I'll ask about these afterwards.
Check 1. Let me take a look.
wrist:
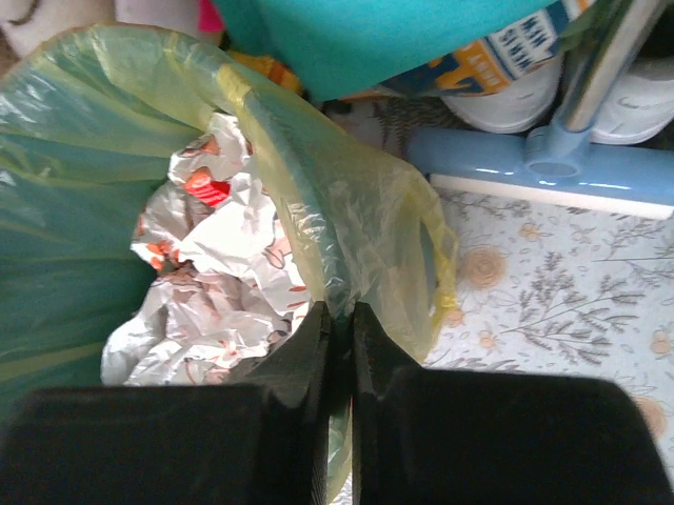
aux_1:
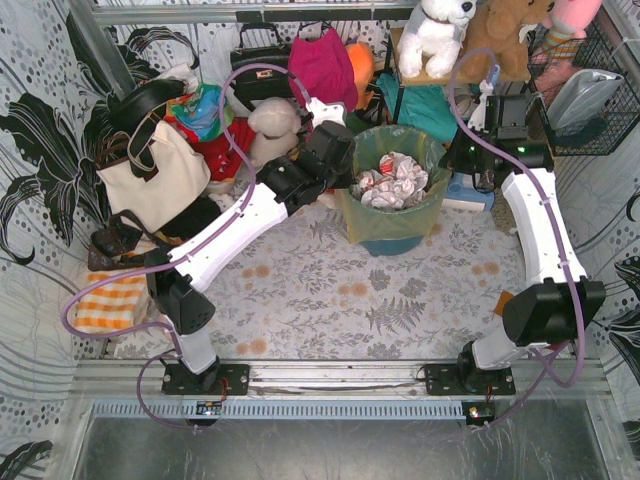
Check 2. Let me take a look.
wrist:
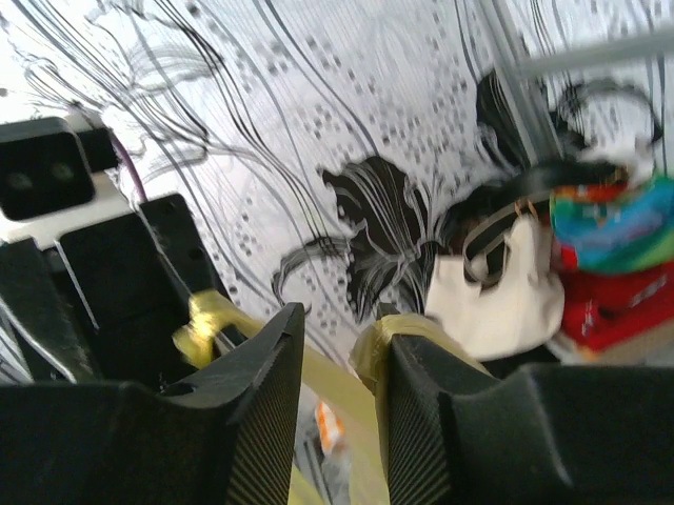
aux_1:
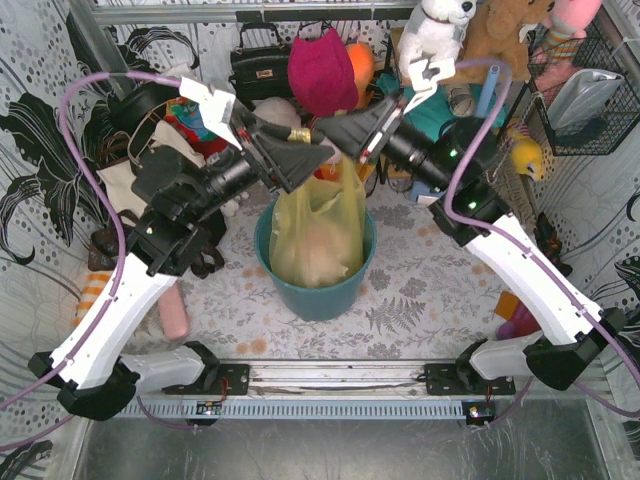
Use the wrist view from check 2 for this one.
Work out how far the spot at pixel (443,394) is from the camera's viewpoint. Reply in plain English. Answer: About 2.6 inches.
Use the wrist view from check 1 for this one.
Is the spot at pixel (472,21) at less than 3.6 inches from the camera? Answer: No.
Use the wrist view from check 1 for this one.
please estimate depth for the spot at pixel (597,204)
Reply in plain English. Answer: The camera is 13.0 inches from the spot at pixel (597,204).
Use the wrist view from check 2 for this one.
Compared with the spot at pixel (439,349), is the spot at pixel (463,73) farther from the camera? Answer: Yes.
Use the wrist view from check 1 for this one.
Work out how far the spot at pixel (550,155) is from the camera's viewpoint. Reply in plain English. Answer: Roughly 10.8 inches.
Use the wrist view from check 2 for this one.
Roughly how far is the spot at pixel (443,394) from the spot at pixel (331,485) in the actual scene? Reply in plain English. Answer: It's about 32.2 inches.
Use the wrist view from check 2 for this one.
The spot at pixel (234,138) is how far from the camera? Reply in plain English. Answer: Around 26.7 inches.
